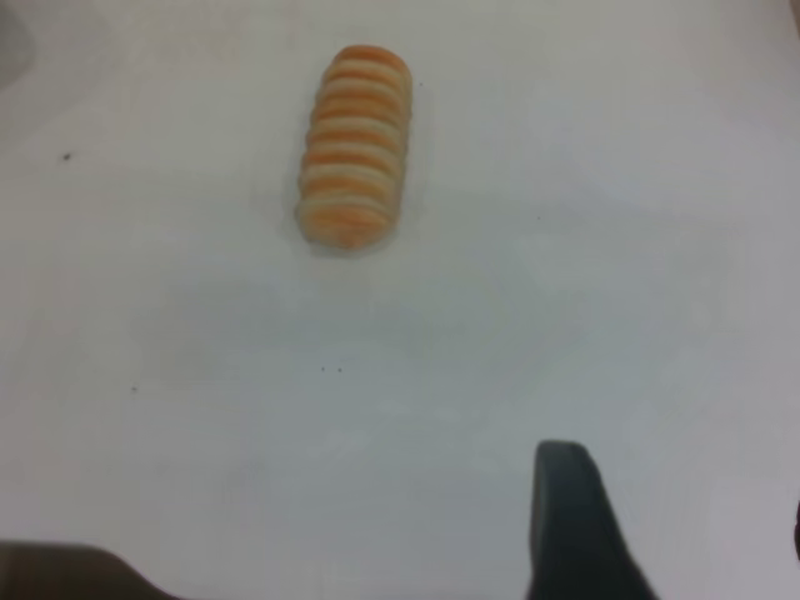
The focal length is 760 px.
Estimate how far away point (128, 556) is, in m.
0.400
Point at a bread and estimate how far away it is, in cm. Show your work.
Position in the image: (354, 161)
Opposite edges: (306, 140), (405, 154)
Size in the image = sqrt((405 - 306)^2 + (154 - 140)^2) = 100 px
Real size ≈ 6.3 cm
Distance from the camera = focal length * real size / size in the image = 760 * 6.3 / 100 = 47.9 cm
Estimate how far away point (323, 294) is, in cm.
46.8
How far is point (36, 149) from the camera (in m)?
0.512
